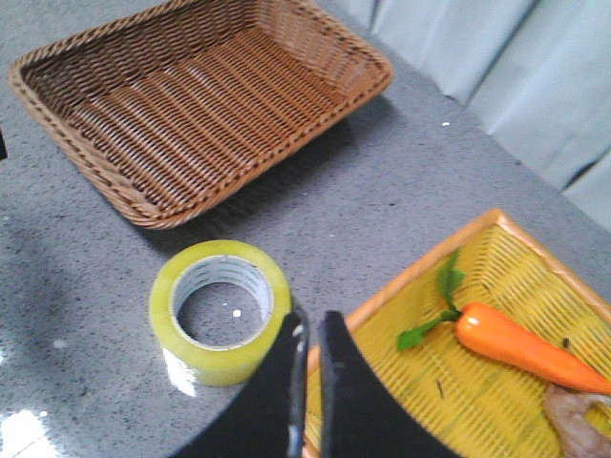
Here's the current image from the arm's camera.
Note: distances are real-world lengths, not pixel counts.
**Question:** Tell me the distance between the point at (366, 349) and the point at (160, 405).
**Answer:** about 16.7 cm

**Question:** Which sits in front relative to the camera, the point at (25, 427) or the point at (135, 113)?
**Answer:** the point at (25, 427)

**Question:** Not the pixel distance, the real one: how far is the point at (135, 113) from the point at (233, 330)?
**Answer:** about 25.8 cm

